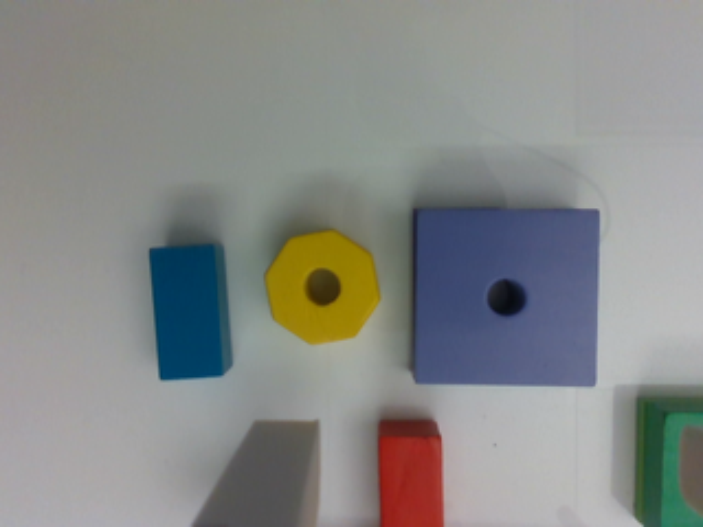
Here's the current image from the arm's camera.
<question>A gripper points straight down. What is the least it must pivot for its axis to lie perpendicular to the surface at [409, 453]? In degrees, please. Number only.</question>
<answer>1</answer>
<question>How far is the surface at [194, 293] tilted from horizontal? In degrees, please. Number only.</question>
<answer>2</answer>
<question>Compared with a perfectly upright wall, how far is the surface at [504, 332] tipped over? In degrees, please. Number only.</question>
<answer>90</answer>
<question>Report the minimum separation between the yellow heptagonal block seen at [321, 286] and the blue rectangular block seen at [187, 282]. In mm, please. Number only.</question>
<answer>21</answer>
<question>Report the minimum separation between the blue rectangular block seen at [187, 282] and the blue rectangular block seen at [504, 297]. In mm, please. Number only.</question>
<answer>84</answer>
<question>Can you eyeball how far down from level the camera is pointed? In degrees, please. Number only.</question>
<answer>88</answer>
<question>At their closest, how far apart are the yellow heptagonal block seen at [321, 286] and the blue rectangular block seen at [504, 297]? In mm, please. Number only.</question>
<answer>16</answer>
